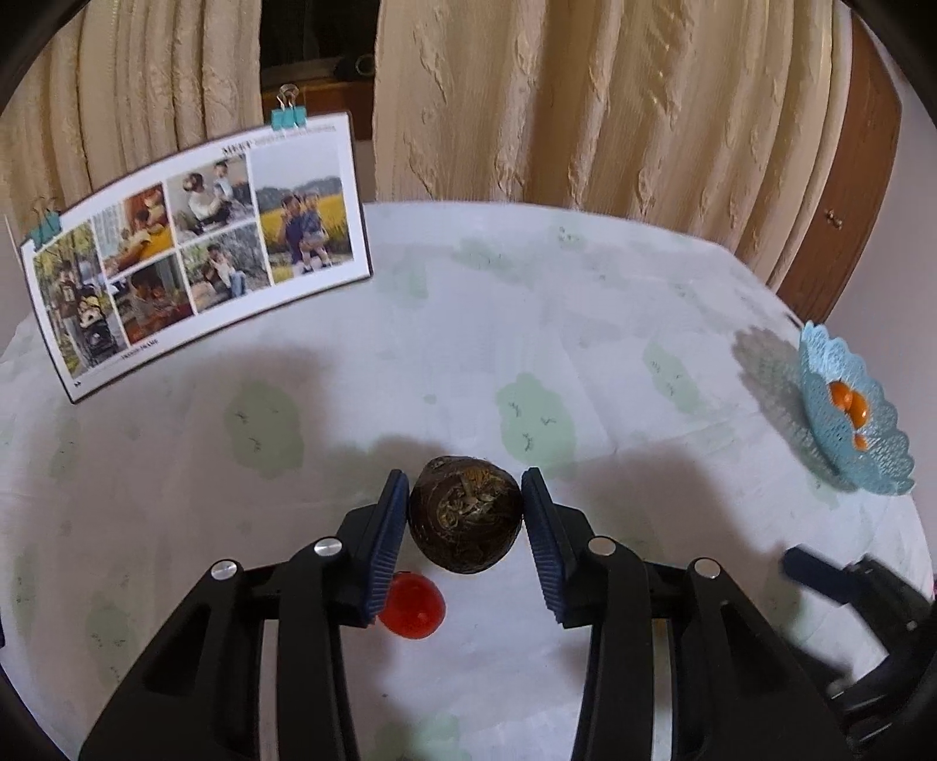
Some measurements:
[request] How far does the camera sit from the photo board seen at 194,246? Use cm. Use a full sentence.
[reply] Measured from the camera, the photo board seen at 194,246 is 18.9 cm away.
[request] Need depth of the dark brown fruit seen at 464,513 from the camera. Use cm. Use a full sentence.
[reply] Relative to the camera, the dark brown fruit seen at 464,513 sits at a depth of 10.9 cm.
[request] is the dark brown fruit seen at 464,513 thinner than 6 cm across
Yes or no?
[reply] Yes
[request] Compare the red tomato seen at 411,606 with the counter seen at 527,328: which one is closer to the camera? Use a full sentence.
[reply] Between the red tomato seen at 411,606 and the counter seen at 527,328, the one more in the foreground is the red tomato.
